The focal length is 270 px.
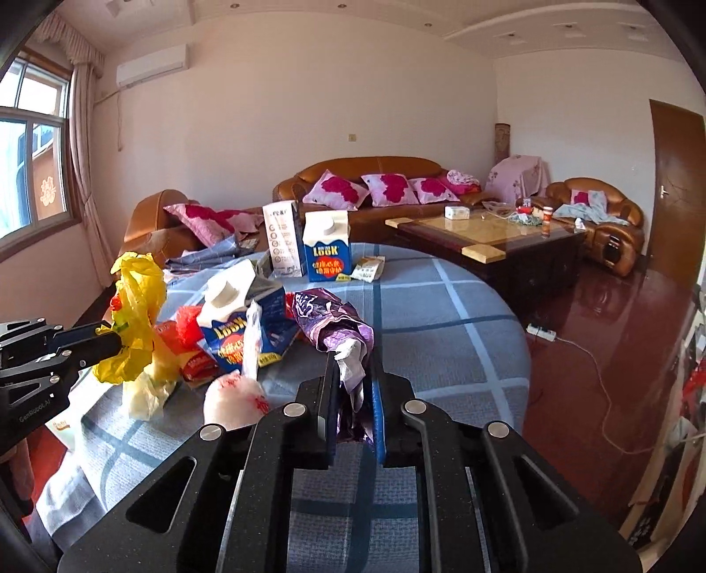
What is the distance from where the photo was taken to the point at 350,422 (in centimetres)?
9.1

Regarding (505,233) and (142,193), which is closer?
(505,233)

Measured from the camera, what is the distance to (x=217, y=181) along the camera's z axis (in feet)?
7.64

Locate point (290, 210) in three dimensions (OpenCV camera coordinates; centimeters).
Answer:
(-9.6, -12.8, 42.2)

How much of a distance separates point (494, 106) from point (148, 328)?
488.9 cm

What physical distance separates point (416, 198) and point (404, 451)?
2.64 m

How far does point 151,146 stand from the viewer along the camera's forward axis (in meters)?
1.88

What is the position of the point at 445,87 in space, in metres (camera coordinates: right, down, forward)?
(1.318, -2.752, 2.794)

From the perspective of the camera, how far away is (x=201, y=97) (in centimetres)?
189.7

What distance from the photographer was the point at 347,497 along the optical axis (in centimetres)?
13.0

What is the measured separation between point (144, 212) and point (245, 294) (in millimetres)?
1657

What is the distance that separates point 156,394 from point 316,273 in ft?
1.00

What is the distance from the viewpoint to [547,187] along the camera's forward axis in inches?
105.11

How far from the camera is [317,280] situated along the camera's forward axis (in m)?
0.44

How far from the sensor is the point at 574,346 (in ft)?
3.51

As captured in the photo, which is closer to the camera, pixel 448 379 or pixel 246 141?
pixel 448 379

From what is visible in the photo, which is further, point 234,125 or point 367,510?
point 234,125

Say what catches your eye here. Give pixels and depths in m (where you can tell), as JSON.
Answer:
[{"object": "glass coffee table", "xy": [480, 233]}, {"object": "white box", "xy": [282, 237], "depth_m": 0.443}, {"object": "crumpled purple wrapper", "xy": [330, 322], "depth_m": 0.127}, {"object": "tipped blue milk carton", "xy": [238, 316], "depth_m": 0.235}, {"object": "power strip", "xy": [540, 331], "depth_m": 1.160}]
